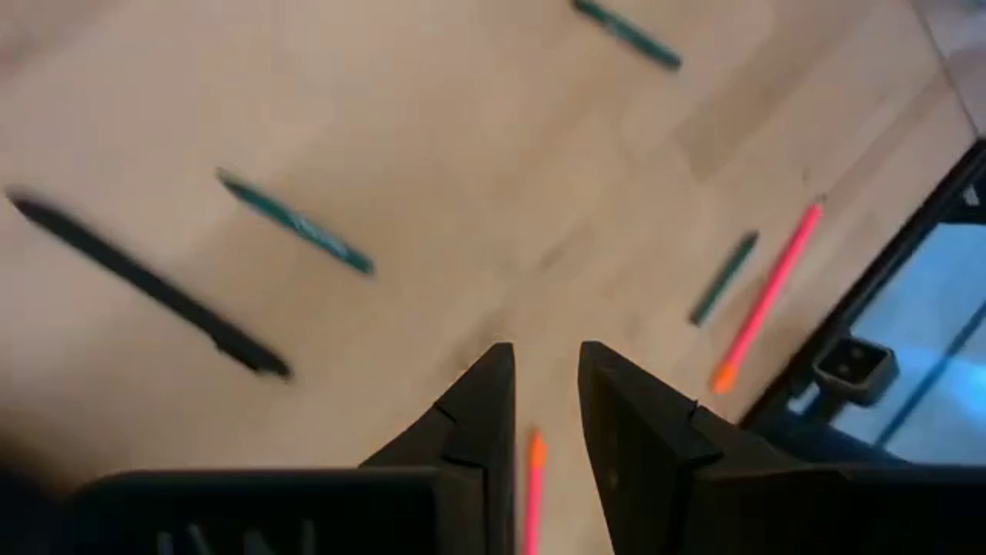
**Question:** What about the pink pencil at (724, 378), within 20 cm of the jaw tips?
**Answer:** No

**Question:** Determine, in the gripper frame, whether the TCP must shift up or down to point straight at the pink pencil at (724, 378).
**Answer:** Down

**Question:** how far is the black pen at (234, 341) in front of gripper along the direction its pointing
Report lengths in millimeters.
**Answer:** 140 mm

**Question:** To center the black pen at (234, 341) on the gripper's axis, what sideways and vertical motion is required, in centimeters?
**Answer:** 15.0 cm left and 6.4 cm down

